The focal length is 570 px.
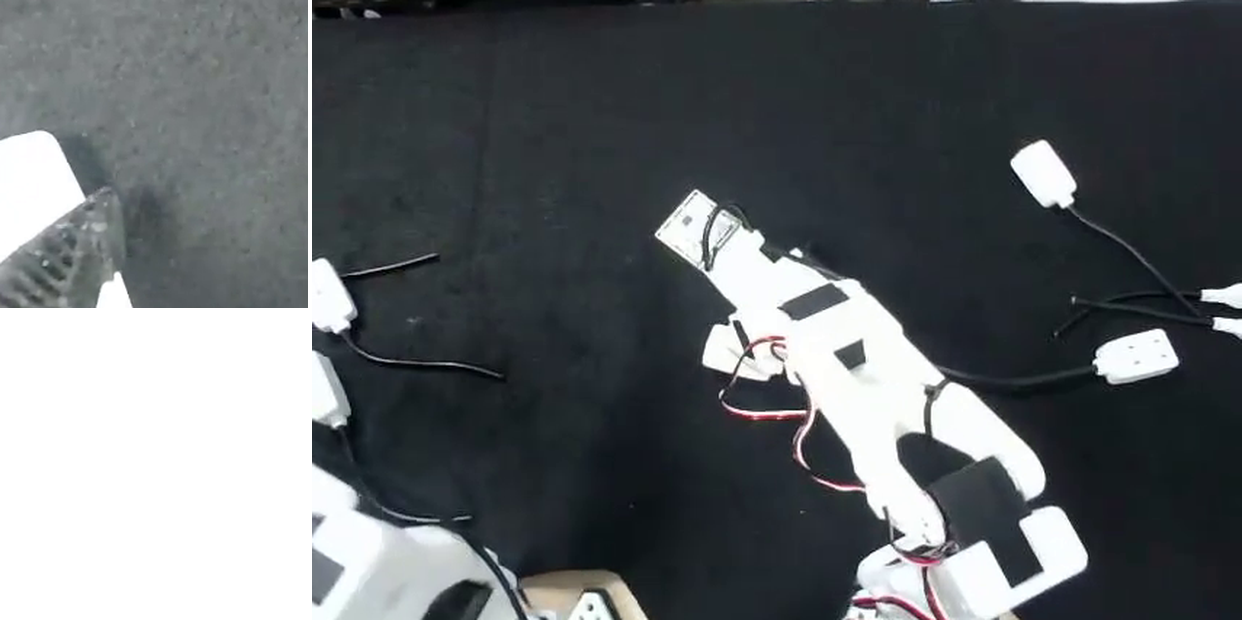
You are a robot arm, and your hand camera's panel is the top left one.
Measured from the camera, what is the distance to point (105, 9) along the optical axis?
127 mm

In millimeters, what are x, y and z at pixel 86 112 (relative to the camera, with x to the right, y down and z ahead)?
(-15, -9, 130)

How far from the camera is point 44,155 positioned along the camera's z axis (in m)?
0.128

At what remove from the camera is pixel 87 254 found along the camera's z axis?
0.347 ft

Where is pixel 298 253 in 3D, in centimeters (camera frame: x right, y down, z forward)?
(3.6, 2.4, 14.1)

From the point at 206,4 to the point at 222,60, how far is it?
0.52 inches

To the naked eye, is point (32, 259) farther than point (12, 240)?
No

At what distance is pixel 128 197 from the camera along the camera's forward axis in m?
0.133

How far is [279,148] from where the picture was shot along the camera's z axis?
0.451ft

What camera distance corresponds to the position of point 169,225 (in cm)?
13.6

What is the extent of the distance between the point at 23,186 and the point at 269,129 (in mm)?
59

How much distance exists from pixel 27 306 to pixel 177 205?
0.167ft

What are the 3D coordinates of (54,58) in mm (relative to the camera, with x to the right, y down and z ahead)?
(-22, -21, 127)

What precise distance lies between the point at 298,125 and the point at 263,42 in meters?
0.022

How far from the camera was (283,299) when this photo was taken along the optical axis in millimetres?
142

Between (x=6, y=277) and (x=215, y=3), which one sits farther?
(x=215, y=3)

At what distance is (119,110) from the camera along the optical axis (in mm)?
131

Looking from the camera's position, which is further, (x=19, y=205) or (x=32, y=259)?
(x=19, y=205)

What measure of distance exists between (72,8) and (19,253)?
0.181ft

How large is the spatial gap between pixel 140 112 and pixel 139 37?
0.056 ft

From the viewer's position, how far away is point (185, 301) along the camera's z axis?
139mm
